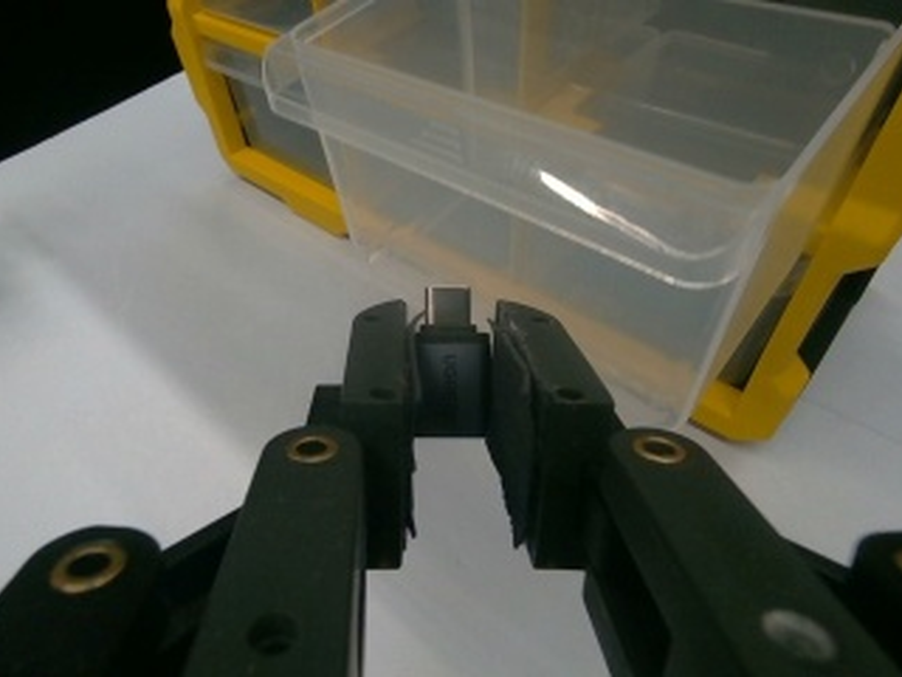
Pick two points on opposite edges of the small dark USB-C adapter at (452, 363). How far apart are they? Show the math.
Physical size ≈ 2.9 cm
Endpoints: (452, 289), (452, 435)
Apparent size = 435 - 289 = 146 px
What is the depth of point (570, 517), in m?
0.081
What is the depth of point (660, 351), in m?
0.149
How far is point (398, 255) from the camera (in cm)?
19.8
